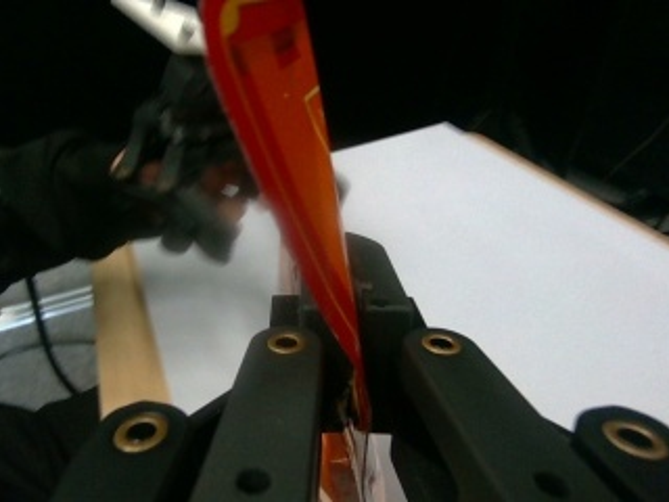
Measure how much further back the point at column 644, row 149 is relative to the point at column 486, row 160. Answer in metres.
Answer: The point at column 644, row 149 sits 0.829 m further back.
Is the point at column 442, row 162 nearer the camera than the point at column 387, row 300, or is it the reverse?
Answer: The nearer one is the point at column 387, row 300.
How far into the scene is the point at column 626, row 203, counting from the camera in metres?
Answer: Its depth is about 1.620 m.
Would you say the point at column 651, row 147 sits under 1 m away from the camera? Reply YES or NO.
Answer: NO
